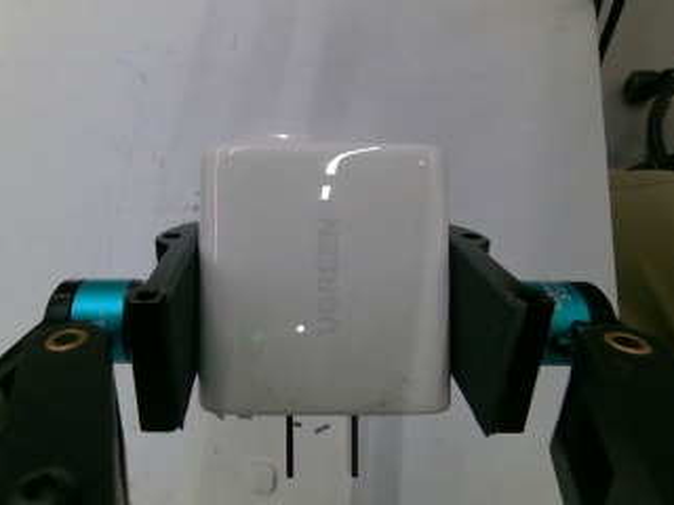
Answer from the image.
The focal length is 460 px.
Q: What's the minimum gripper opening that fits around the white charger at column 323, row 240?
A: The white charger at column 323, row 240: about 4.9 cm.
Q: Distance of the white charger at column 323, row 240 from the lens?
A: 9.1 cm or so.
